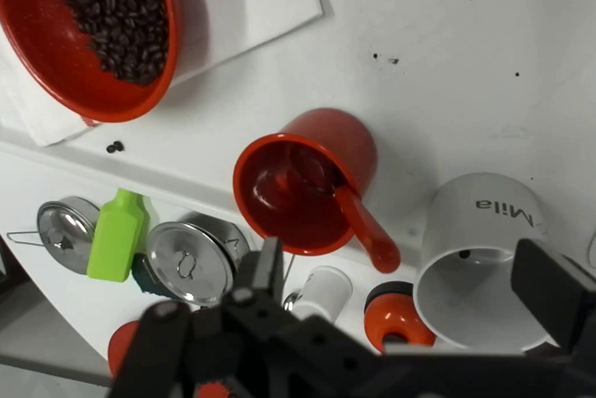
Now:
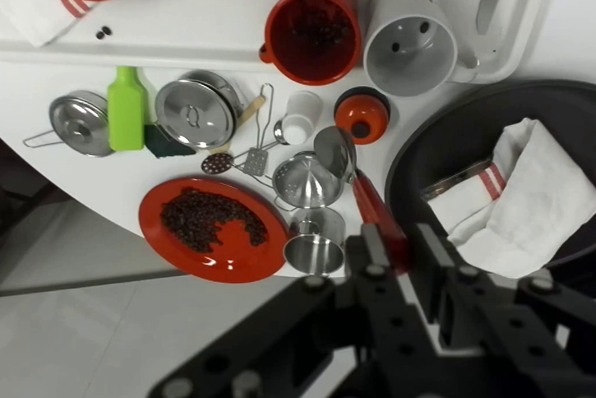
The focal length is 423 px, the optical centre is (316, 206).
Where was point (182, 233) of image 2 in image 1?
hidden
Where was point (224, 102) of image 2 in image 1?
[227, 260]
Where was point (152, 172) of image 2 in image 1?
[134, 305]
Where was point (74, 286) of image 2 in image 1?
[49, 372]
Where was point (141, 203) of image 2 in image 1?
[114, 334]
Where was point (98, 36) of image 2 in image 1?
[108, 149]
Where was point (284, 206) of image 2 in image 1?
hidden
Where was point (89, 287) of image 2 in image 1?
[62, 379]
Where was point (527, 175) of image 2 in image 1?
out of view
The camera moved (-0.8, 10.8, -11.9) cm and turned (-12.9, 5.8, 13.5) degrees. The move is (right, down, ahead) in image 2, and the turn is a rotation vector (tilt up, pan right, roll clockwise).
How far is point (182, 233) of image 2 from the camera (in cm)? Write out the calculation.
Match in image 1: hidden, so can't triangulate
Depth ≈ 71.8 cm
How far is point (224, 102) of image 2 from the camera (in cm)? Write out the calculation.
Match in image 1: (227, 260)
Lens distortion: small
With the camera's turn undone = (227, 260) rotated by (12.9, -5.8, -13.5) degrees = (187, 190)
Parallax in y = 190 − 102 = 88 px
Pixels from centre = 190 − 206 = -16 px
Depth = (focal length × move down − pixels from centre × move ahead) ÷ parallax = (423 × 10.8 − (-16) × (-11.9)) ÷ 88 = (4568.4 − 190.4) ÷ 88 = 4378 ÷ 88 = 49.8 cm
